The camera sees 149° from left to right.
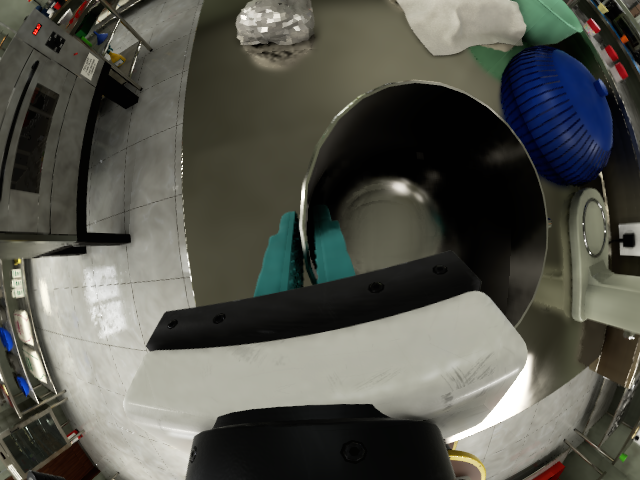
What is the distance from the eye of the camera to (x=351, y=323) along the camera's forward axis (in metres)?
0.060

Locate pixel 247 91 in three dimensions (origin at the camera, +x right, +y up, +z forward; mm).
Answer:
(-126, 259, 356)

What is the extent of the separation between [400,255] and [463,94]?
20.5cm

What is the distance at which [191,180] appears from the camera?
35.9 cm

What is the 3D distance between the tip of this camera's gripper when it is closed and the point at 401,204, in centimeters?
16.3

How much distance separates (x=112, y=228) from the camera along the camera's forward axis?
1328 mm

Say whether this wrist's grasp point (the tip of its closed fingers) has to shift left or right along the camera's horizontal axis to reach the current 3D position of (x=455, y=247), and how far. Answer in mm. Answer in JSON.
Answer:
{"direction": "right", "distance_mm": 177}

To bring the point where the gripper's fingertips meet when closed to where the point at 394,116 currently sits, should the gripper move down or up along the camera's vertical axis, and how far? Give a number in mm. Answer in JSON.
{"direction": "up", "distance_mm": 93}

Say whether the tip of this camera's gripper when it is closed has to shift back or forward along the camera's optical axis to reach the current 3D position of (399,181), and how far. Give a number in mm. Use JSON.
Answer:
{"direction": "forward", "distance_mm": 104}

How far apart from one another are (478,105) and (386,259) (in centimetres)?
20.6

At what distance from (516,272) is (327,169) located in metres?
0.208

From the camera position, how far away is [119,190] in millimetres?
1328

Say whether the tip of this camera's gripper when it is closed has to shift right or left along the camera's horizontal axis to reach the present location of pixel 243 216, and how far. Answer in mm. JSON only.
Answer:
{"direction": "left", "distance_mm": 106}

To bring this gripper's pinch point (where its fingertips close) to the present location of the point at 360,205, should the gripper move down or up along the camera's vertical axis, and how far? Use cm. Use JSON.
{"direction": "up", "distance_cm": 2.9}

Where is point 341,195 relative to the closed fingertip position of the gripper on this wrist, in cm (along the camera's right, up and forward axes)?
(3.5, 3.9, 9.7)

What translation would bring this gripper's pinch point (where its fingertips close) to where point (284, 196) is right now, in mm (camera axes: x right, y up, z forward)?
(-43, 51, 165)

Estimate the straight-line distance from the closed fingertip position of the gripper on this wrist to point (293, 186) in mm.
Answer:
180

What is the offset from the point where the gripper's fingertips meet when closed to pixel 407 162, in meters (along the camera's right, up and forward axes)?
(0.115, 0.080, 0.084)

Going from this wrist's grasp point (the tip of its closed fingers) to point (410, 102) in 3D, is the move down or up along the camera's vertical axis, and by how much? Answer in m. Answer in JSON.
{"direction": "up", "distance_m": 0.094}

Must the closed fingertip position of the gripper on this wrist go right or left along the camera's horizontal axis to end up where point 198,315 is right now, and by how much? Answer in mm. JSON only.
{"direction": "left", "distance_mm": 33}
